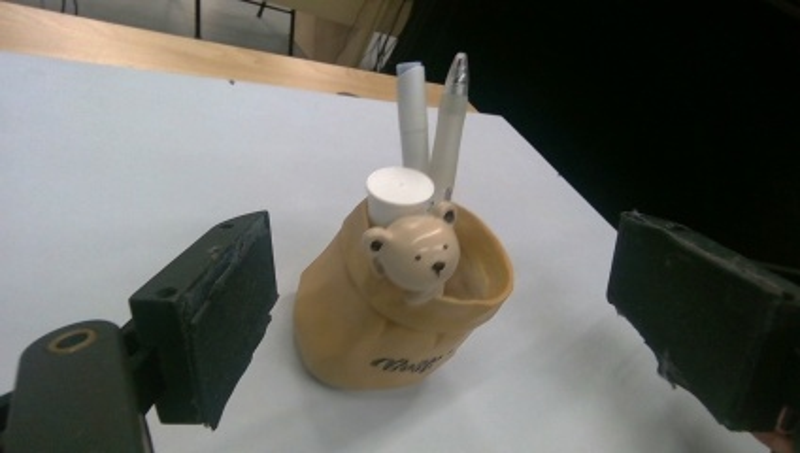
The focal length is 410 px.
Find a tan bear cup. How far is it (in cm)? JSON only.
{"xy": [406, 282], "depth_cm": 13.7}
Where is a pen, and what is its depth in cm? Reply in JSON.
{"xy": [457, 83], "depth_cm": 16.4}
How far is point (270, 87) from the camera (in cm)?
35.1
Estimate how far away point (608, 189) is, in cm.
110.8
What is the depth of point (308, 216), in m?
0.264
